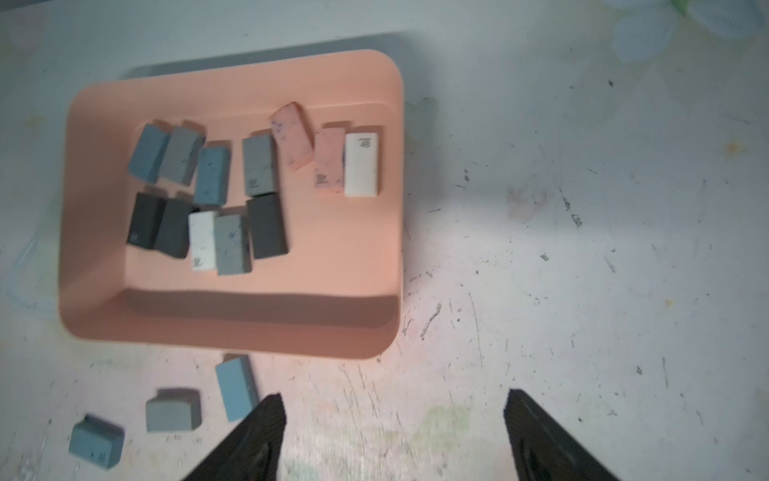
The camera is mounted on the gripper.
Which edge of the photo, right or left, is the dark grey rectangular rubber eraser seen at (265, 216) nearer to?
left
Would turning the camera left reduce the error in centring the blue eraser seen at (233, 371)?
yes
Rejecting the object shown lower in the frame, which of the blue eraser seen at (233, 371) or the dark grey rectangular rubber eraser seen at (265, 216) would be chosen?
the dark grey rectangular rubber eraser
